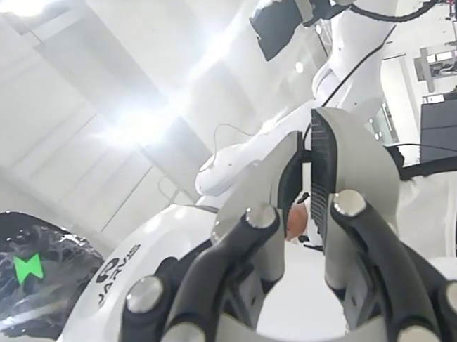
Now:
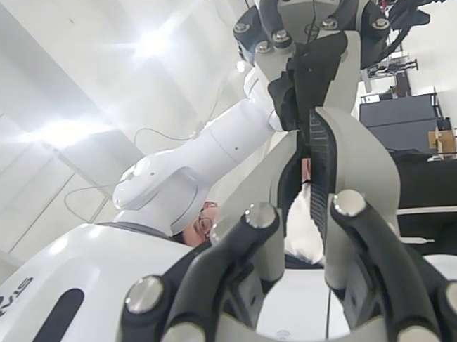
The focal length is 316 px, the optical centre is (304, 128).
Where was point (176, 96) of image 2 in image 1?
[238, 96]
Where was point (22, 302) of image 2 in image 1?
[133, 263]
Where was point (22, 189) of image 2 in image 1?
[112, 177]
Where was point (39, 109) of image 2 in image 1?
[125, 107]
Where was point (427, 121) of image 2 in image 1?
out of view
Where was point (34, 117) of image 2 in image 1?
[122, 115]
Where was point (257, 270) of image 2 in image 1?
on the gripper
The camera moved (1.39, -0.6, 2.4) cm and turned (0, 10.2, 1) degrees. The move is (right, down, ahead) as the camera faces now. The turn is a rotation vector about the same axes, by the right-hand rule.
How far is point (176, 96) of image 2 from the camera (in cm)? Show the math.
Match in image 1: (238, 96)
Lens distortion: small
With the camera's turn undone = (238, 96) rotated by (0, -10.2, -1) degrees = (176, 96)
Parallax in x = 176 - 176 = 0 px, too small to triangulate
Depth by eye ~ 544.0 cm
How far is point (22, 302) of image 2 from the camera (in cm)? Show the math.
Match in image 1: (133, 263)
Lens distortion: small
With the camera's turn undone = (133, 263) rotated by (0, -10.2, -1) degrees = (54, 284)
Parallax in x = 54 - 22 = 32 px
Pixels from centre = 54 - 304 = -250 px
Depth = (focal length * move right - pixels from centre * move ahead) / parallax = (316 * 1.39 - (-250) * 2.4) / 32 = (439.24 - (-600)) / 32 = 1039.24 / 32 = 32.5 cm
